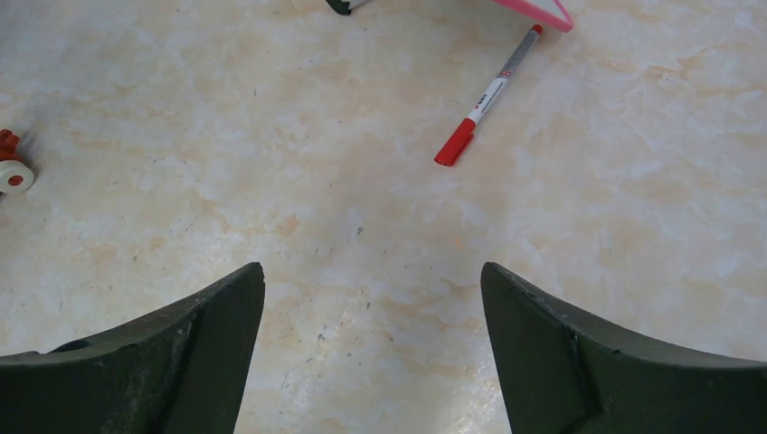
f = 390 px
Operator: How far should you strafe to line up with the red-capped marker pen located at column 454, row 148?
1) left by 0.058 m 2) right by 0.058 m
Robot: 2) right by 0.058 m
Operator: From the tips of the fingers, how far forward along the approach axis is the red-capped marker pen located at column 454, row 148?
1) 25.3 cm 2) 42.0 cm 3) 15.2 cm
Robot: 3) 15.2 cm
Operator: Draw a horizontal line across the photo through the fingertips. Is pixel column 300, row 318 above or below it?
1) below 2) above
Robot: 1) below
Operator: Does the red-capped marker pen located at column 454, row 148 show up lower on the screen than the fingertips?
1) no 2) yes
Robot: 1) no
